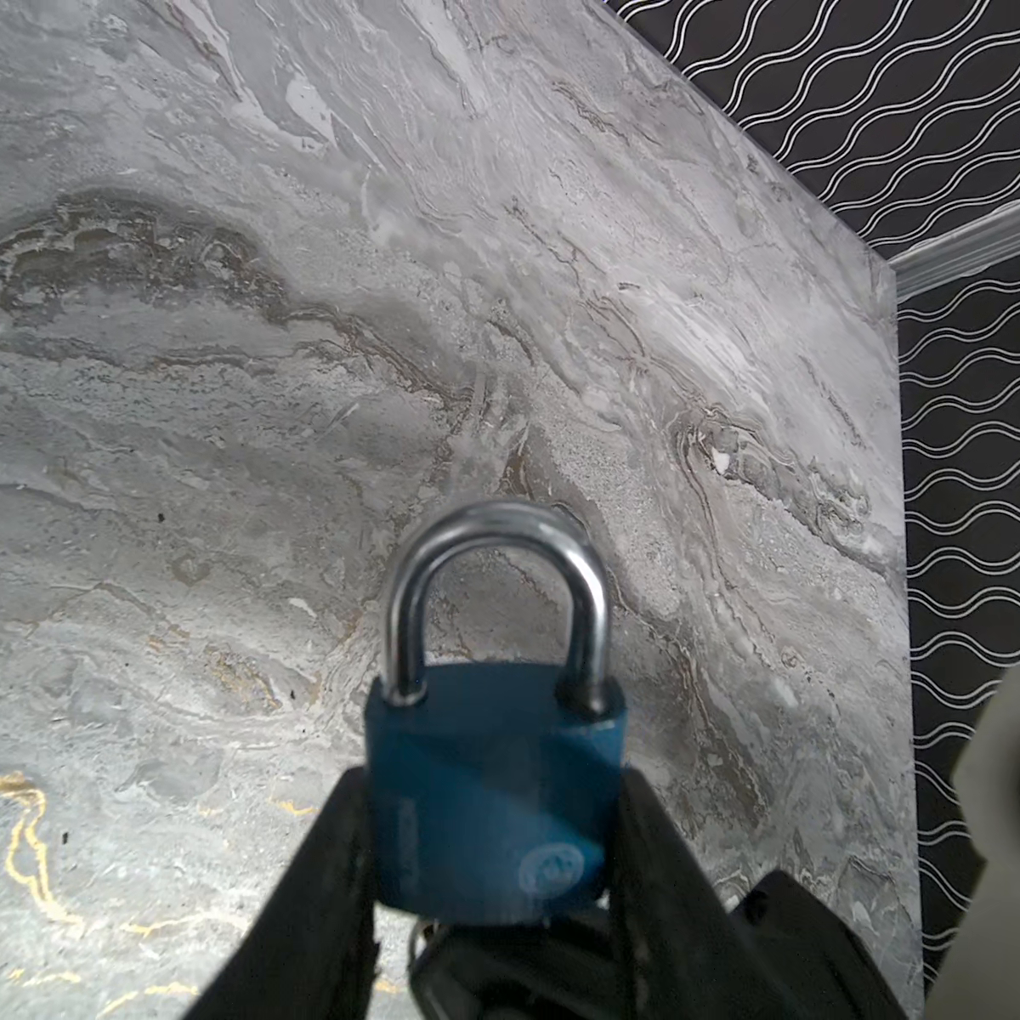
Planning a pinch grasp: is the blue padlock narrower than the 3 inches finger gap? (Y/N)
Y.

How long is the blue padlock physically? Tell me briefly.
I'd put the blue padlock at 2.2 inches.

